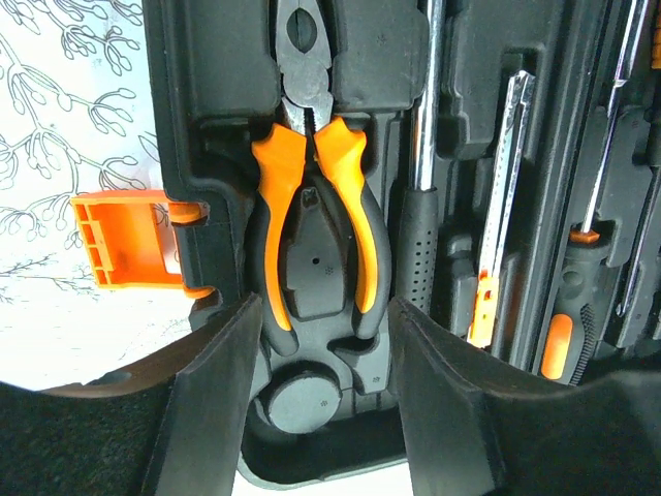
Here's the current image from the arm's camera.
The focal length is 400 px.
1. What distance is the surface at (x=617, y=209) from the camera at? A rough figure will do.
7 in, roughly.
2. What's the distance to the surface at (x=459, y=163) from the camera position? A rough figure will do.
It's 6 in away.
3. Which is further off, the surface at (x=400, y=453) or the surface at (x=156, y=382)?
The surface at (x=400, y=453) is further away.
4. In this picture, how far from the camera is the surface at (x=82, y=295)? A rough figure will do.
That's 6 in.
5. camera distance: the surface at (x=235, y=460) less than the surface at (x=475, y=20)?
yes
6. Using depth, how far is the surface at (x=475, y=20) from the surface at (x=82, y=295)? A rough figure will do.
Close to 7 in.
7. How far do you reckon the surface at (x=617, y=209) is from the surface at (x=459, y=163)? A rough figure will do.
3 in
